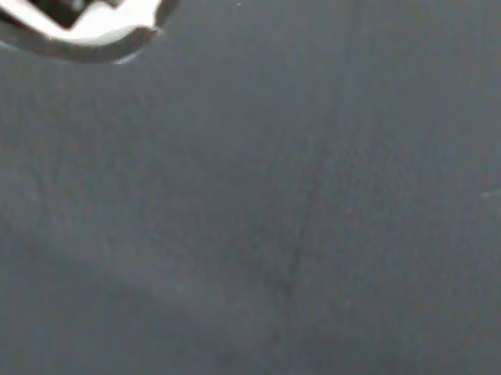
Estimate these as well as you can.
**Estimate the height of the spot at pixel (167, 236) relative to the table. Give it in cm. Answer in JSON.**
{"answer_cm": 0.0}

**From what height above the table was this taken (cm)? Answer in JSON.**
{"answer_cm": 29.3}

